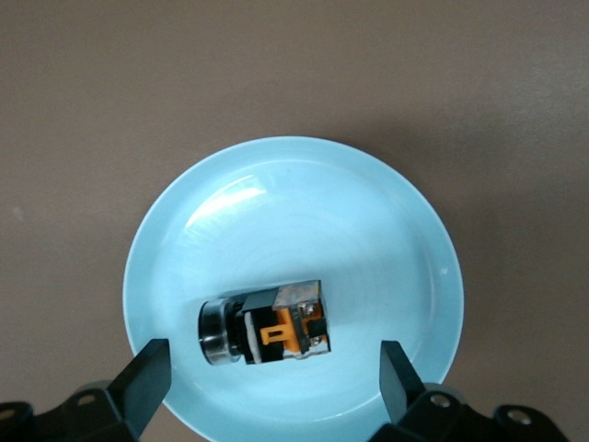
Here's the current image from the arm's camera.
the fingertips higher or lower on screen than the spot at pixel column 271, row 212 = lower
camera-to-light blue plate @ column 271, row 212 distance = 19.8 cm
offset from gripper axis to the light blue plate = left by 0.4 cm, then up by 6.6 cm
